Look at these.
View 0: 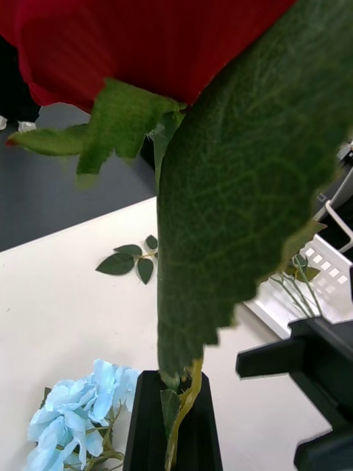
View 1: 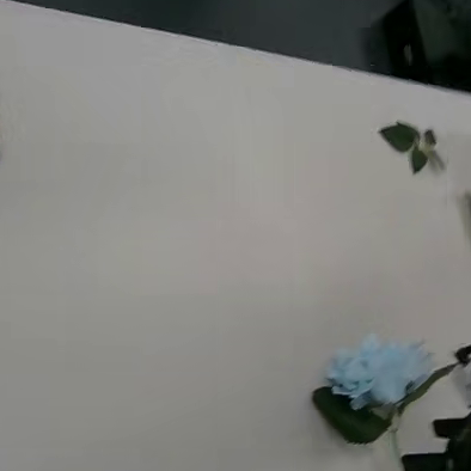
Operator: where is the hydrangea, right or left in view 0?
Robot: left
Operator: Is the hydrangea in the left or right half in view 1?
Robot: right
